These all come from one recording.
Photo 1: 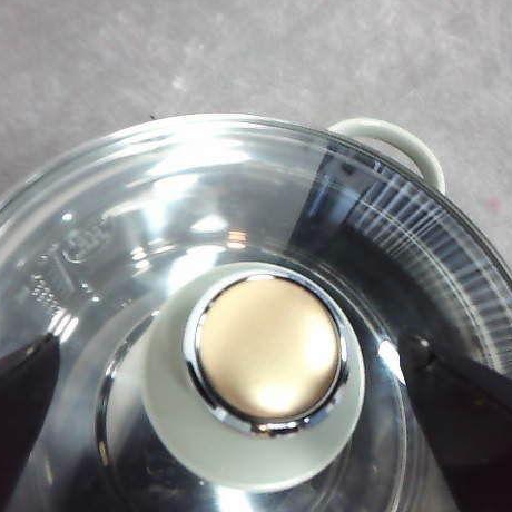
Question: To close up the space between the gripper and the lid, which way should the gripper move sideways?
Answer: Left

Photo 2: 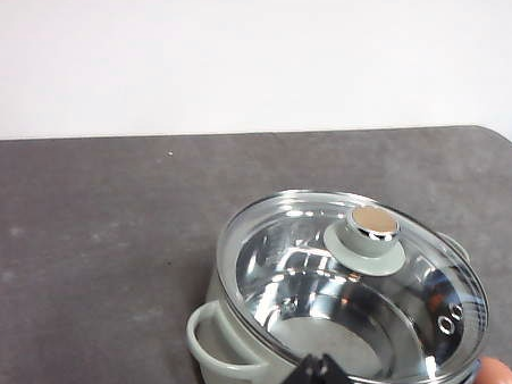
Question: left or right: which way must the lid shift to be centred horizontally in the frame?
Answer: Left

